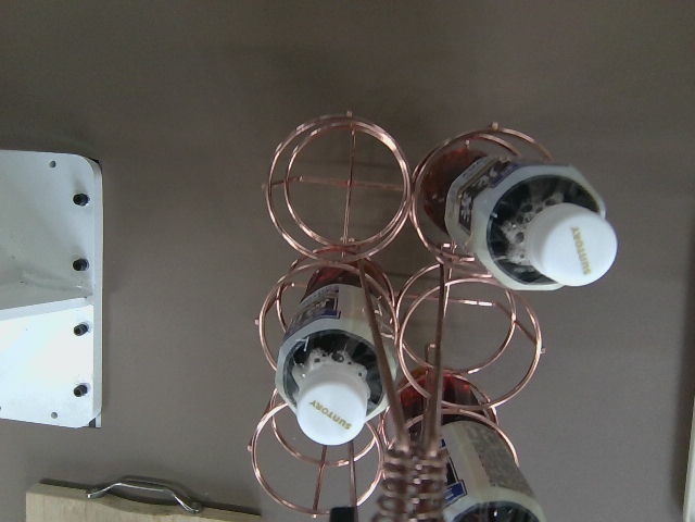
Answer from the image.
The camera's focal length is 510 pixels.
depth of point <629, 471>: 0.46 m
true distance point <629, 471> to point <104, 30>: 0.62 m
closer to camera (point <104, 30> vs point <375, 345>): point <375, 345>
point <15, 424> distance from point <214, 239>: 0.29 m
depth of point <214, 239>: 0.47 m
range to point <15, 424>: 0.51 m
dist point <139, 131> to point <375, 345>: 0.32 m
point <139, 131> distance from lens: 0.46 m
